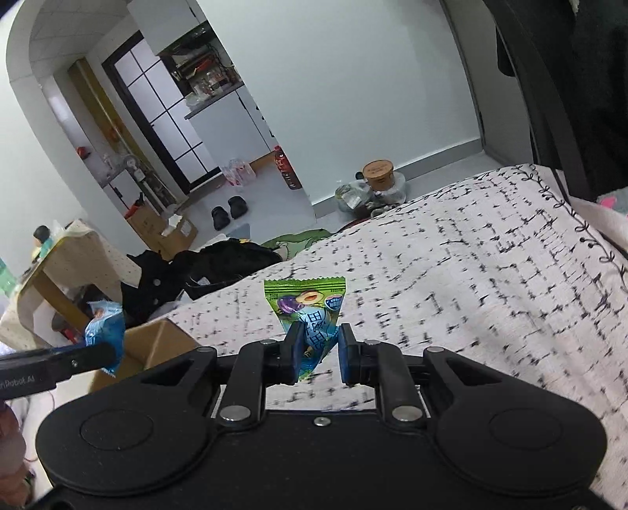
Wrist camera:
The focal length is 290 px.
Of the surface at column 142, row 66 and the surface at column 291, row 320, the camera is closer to the surface at column 291, row 320.
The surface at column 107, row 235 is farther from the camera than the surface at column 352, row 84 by 31 cm.
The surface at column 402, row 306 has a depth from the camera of 29 cm.
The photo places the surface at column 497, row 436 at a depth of 4 cm.
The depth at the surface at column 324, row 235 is 129 cm.
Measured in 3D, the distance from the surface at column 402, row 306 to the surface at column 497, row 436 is 25 cm.
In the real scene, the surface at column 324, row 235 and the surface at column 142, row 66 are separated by 274 cm, point to point.
